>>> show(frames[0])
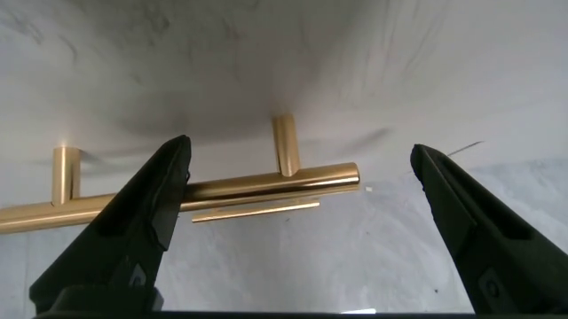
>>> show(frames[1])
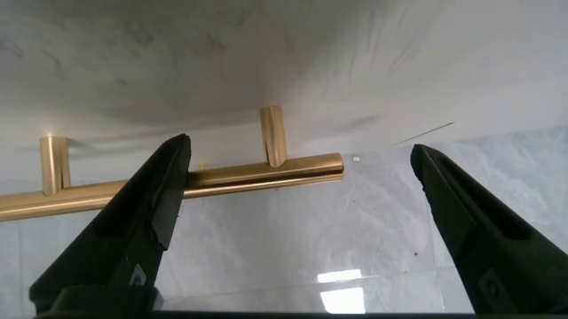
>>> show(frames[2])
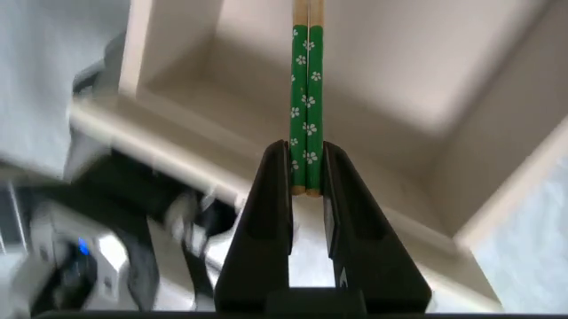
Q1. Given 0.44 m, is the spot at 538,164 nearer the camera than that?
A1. yes

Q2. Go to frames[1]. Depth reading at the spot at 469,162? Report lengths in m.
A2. 0.479 m from the camera.

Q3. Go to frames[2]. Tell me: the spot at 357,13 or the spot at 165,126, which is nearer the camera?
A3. The spot at 165,126 is the nearer one.

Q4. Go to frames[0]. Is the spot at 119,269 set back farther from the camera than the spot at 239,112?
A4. no

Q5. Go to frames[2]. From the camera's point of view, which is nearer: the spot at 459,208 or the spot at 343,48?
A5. It's the spot at 459,208.

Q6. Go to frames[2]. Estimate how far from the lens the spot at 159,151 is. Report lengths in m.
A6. Somewhere near 0.241 m.

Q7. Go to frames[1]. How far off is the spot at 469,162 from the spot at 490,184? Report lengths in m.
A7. Approximately 0.051 m.

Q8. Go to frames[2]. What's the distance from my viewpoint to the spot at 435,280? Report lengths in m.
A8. Around 0.226 m.

